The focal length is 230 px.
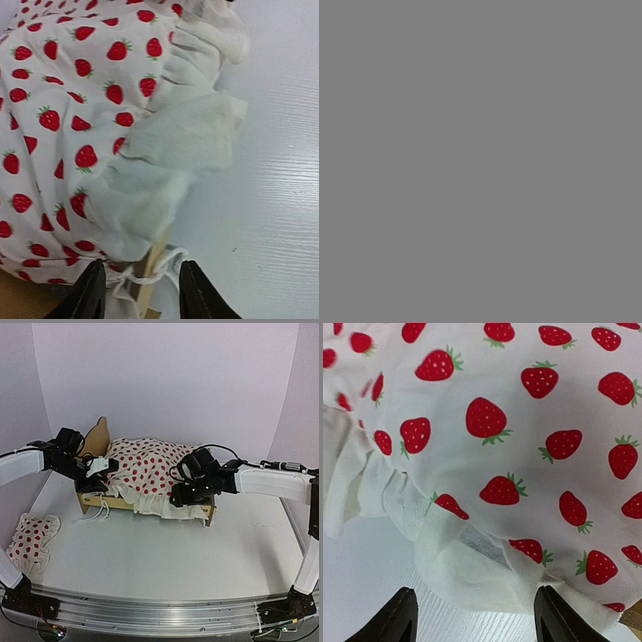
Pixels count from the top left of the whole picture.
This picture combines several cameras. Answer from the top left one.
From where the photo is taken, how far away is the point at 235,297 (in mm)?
232

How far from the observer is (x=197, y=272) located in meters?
0.081

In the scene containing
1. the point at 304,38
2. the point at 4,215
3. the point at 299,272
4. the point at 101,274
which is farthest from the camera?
the point at 304,38

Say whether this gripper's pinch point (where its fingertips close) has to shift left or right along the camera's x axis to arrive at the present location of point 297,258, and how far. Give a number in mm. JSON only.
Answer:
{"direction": "right", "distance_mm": 174}

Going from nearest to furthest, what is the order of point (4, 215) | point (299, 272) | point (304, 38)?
point (4, 215)
point (299, 272)
point (304, 38)

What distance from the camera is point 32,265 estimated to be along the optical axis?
0.157 m

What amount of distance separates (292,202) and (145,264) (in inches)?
7.42

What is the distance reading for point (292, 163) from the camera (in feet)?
0.810

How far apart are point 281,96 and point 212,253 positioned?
0.721ft

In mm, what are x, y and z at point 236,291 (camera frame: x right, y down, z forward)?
(96, 160, 234)

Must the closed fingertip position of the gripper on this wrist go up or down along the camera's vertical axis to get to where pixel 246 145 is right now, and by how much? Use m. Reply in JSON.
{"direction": "up", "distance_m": 0.069}

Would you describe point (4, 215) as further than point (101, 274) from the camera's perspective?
Yes

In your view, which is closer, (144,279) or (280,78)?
(144,279)

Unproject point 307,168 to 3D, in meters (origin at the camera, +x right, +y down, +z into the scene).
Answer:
(0.183, 0.012, 0.240)

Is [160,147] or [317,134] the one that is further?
[317,134]

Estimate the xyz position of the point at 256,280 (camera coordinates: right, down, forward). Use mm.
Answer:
(119, 145, 230)

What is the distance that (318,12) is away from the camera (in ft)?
0.877

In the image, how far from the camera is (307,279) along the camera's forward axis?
0.211 m

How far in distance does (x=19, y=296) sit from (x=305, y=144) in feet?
1.217

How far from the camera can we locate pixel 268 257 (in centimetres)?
23.2

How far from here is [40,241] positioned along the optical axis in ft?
0.520

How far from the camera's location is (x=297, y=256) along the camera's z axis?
0.222 m

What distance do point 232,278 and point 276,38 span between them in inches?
13.50

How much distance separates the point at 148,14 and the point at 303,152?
23.8 centimetres

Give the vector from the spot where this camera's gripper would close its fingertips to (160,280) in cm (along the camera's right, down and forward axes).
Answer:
(1.0, 10.4, 16.8)

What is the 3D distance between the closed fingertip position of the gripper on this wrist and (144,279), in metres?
0.083

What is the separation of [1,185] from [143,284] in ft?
0.470
